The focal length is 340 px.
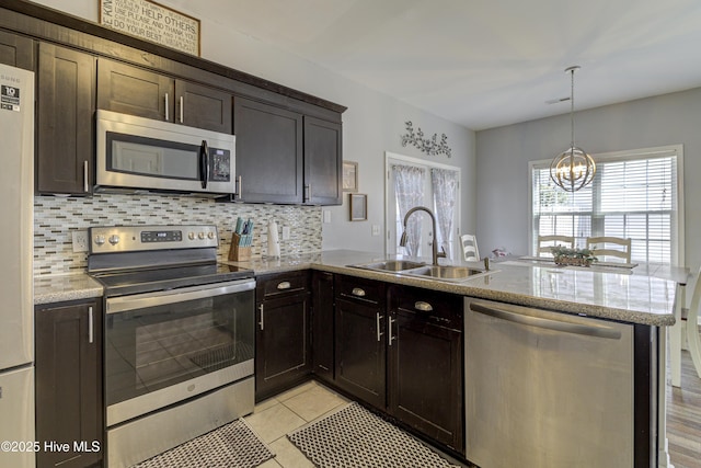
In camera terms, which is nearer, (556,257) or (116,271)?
(116,271)

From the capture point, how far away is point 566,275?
74.8 inches

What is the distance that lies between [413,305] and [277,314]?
95 centimetres

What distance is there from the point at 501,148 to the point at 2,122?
5.75m

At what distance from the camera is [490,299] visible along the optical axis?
1540mm

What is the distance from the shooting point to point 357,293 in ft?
7.16

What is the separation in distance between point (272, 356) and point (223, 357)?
1.15 ft

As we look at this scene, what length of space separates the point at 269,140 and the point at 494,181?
4267 mm

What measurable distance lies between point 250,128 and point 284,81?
915 mm

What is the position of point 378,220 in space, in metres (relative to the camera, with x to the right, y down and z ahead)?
(0.33, -0.16, 3.99)

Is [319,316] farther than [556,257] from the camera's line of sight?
No

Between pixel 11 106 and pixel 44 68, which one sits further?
pixel 44 68

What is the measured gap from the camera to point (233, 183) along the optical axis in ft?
7.50

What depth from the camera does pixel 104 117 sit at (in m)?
1.76

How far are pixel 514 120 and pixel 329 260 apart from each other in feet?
13.7

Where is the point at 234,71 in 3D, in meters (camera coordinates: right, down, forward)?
(-0.79, -1.10, 2.28)

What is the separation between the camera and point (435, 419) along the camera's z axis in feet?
5.80

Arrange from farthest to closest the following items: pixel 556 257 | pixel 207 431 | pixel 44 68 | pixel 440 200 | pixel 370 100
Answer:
1. pixel 440 200
2. pixel 370 100
3. pixel 556 257
4. pixel 207 431
5. pixel 44 68

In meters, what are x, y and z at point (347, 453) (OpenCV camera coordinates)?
(-0.01, 1.17, 1.80)

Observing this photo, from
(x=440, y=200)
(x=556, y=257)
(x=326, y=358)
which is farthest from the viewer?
(x=440, y=200)

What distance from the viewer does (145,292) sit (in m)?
1.66

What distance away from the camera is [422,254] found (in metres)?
4.70

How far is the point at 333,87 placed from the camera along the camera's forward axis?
11.4 feet
